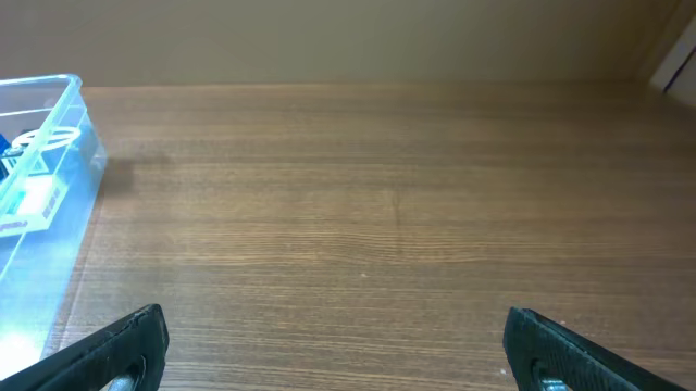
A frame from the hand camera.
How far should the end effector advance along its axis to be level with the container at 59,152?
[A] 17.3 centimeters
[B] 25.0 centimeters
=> [B] 25.0 centimeters
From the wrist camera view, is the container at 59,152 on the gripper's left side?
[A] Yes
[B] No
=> [A] Yes
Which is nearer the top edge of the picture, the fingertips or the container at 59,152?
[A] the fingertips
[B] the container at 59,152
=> [B] the container at 59,152
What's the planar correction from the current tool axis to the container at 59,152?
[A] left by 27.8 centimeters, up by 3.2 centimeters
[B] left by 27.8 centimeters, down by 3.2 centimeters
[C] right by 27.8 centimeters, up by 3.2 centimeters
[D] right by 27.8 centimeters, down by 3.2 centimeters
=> [B] left by 27.8 centimeters, down by 3.2 centimeters
